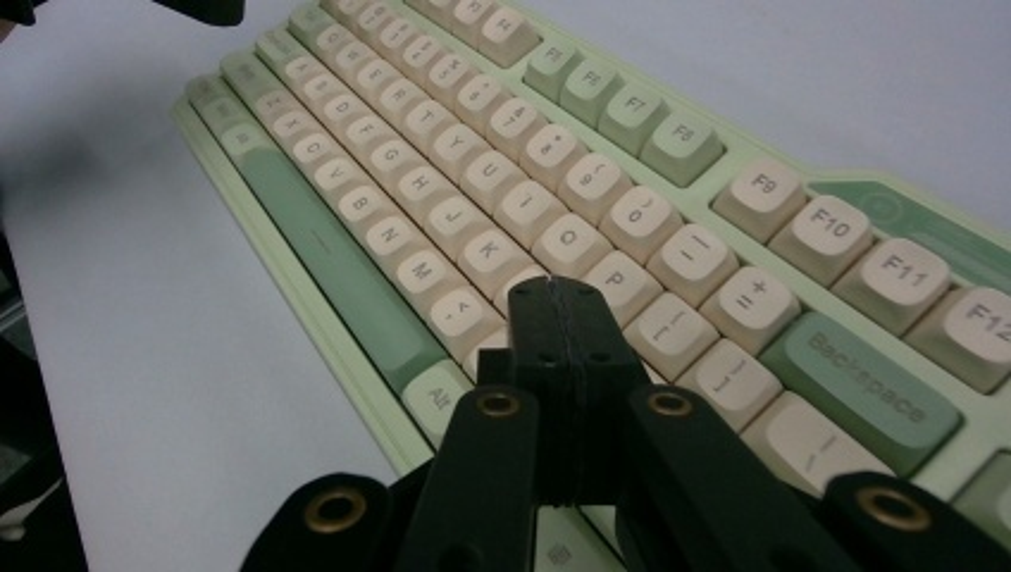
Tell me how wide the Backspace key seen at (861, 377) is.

0.7 inches.

